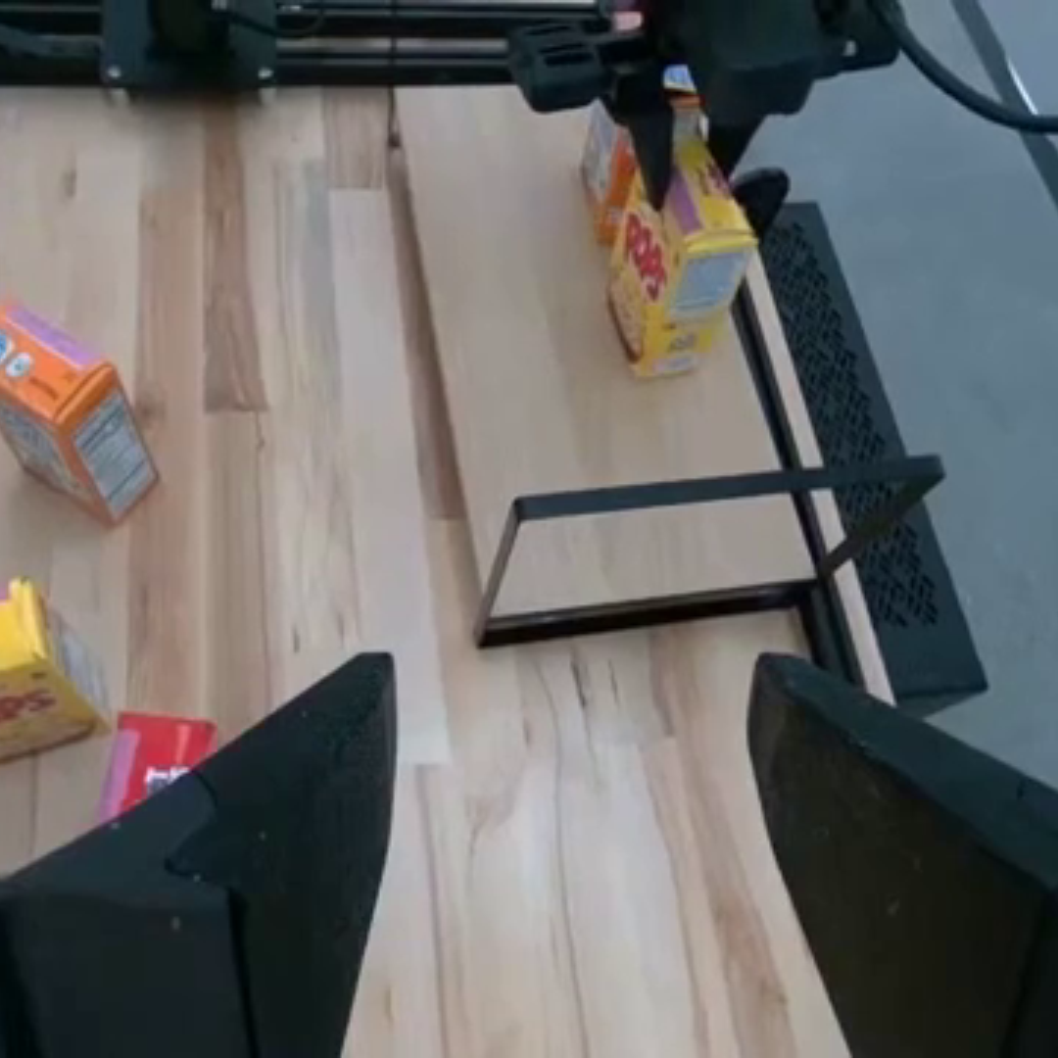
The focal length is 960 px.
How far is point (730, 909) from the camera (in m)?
0.514
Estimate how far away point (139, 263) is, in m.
0.645
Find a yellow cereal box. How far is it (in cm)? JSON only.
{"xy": [683, 248], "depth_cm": 50.5}
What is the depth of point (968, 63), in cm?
213.7
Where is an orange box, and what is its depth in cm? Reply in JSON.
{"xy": [48, 386], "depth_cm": 46.0}
